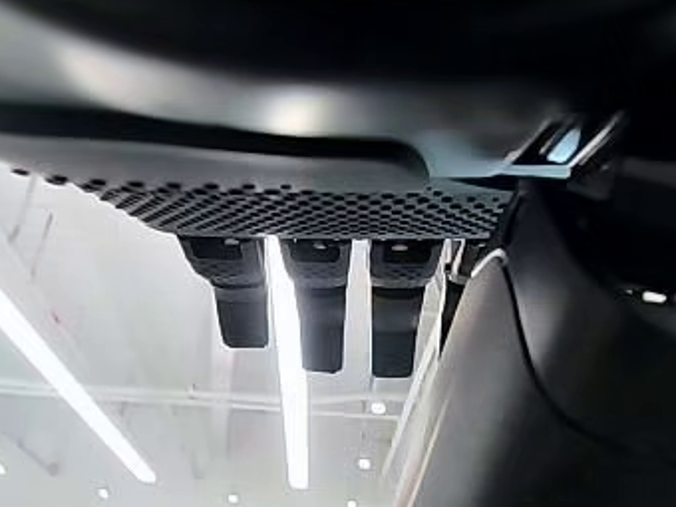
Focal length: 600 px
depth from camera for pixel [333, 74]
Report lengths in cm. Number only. 6
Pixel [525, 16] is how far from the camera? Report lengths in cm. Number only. 5
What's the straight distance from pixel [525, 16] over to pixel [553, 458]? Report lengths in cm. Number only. 4
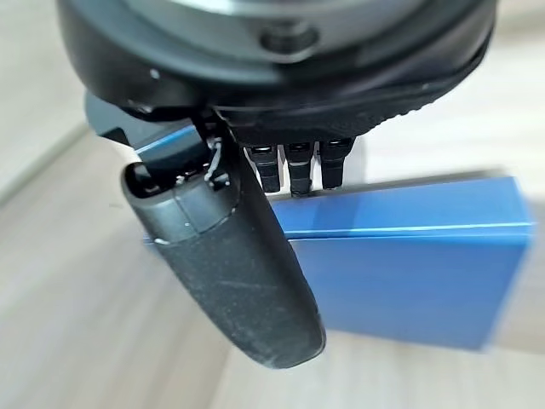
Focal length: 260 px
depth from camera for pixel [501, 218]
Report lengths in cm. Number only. 13
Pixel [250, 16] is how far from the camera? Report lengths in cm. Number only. 4
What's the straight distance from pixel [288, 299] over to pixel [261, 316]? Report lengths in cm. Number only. 1
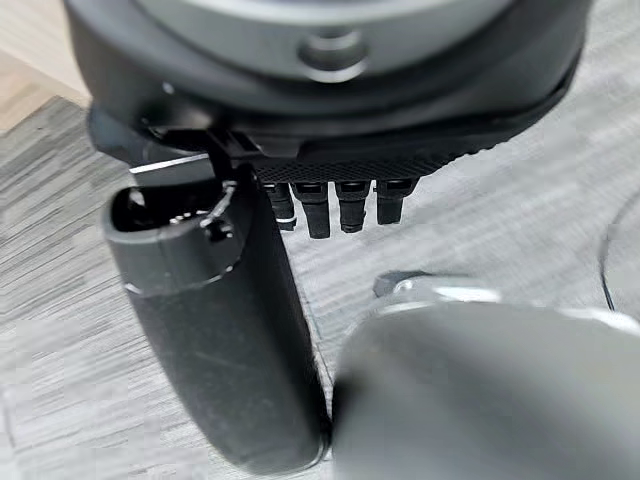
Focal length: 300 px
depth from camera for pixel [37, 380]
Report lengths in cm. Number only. 82
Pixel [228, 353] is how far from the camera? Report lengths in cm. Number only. 7
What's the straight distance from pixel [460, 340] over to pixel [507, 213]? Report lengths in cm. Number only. 58
